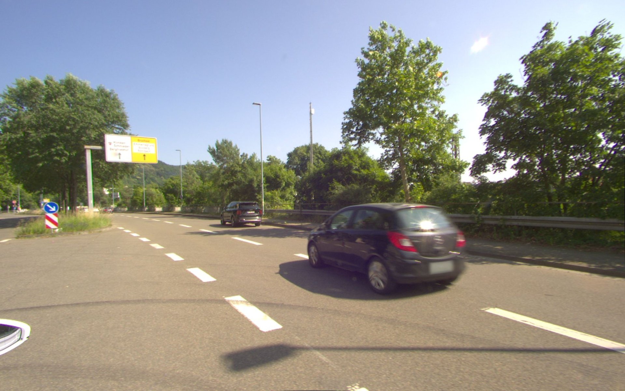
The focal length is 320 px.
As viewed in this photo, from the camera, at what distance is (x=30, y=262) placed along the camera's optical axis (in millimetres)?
8509

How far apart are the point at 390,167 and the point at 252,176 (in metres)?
17.3

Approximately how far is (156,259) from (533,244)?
36.3ft

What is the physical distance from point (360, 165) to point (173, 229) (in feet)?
42.3

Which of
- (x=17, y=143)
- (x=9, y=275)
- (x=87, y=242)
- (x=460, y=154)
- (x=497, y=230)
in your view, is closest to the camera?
(x=9, y=275)

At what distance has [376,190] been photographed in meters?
22.7

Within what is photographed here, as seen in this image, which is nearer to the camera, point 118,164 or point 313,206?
point 313,206

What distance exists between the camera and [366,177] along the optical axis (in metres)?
21.7

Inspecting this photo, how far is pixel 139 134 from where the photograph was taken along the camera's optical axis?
30532mm

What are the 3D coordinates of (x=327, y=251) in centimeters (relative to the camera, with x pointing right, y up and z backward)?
(31, -103, -683)

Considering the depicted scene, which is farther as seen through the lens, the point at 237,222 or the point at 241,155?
the point at 241,155

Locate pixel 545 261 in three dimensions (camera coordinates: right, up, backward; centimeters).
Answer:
(549, -136, -755)

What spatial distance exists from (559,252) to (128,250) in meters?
12.8

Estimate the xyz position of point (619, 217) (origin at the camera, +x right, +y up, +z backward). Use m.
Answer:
(8.01, -0.40, -8.35)

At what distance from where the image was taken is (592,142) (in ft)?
34.0

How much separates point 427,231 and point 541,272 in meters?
3.91

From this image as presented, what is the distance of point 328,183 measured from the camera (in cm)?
2195

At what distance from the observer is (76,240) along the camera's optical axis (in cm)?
1363

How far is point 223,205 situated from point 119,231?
87.6 ft

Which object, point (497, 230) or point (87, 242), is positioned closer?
point (497, 230)

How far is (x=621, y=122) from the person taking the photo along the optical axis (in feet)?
33.2

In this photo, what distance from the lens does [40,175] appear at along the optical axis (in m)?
34.6

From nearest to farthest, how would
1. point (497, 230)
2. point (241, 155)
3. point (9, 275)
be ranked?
point (9, 275), point (497, 230), point (241, 155)
